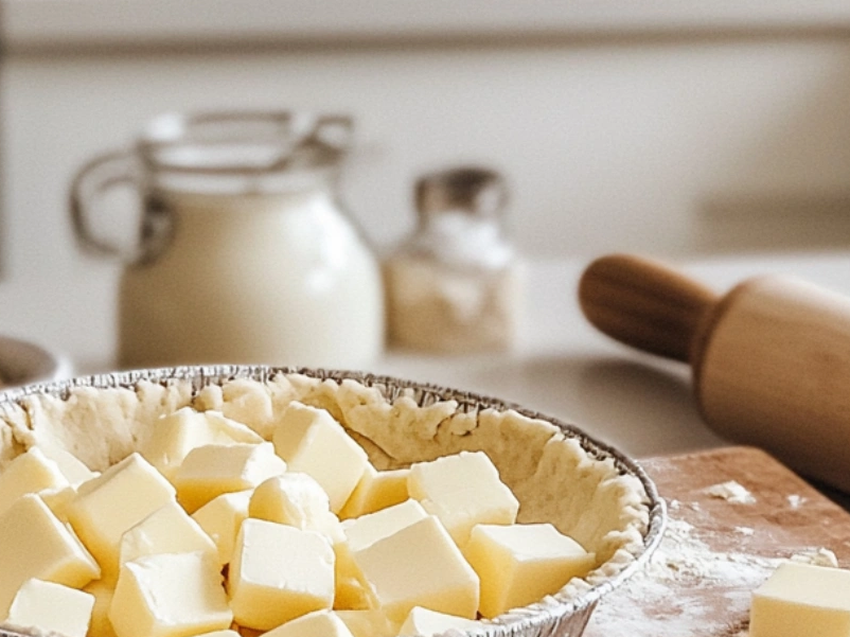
Input: The glass salt shaker and pixel (19,75): which one is nearer to the camera?
Output: glass salt shaker
Input: Pixel (390,321) and the pile of butter cubes: which one is nearer to the camera?
Output: pile of butter cubes
Input: Pixel (1,180) and the single butter cube on board located at (818,615): which one is nearer to the camera?
Output: single butter cube on board located at (818,615)
Input: I'd like the distance from the camera to pixel (406,287). In meters, please. Digits only.
Output: 1.27
